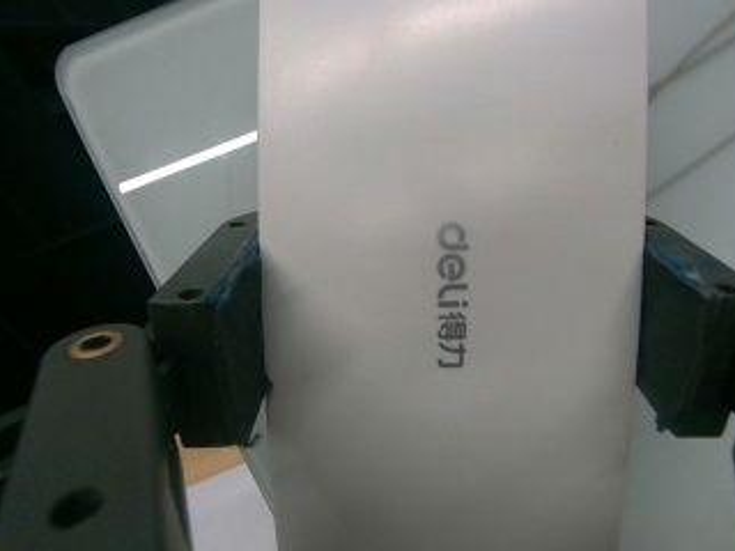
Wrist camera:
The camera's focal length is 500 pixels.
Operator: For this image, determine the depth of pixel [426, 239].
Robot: Roughly 0.091 m.
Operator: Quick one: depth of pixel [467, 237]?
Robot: 0.090 m, roughly.
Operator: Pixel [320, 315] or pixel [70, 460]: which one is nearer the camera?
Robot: It looks like pixel [70, 460] is nearer.
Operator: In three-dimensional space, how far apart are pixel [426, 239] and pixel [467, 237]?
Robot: It's about 0.008 m.
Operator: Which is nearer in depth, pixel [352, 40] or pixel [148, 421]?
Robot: Pixel [148, 421], I think.
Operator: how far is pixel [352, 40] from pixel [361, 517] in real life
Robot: roughly 0.091 m
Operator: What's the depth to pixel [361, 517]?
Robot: The camera is 0.100 m from pixel [361, 517].
